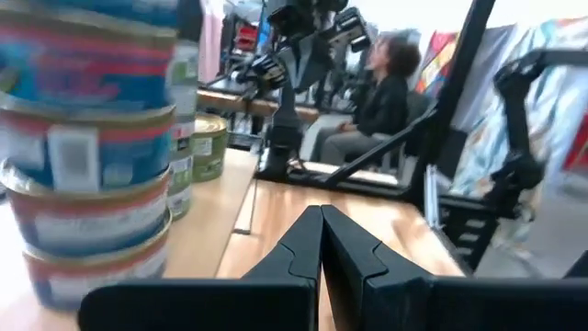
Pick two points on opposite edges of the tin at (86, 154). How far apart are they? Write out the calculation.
True span ~ 3.7 cm
Edge pixels: (86, 118), (88, 192)
Span in pixels = sqrt((88 - 86)**2 + (192 - 118)**2) = 74 px
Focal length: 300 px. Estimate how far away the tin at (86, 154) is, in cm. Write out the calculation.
Depth = focal length * true span / span in pixels = 300 * 3.7 / 74 = 15.0 cm
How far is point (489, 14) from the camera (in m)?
0.616
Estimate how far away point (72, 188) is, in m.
0.144
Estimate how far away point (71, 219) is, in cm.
14.9
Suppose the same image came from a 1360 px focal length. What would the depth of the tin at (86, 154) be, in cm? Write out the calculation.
Depth = focal length * true span / span in pixels = 1360 * 3.7 / 74 = 68.0 cm
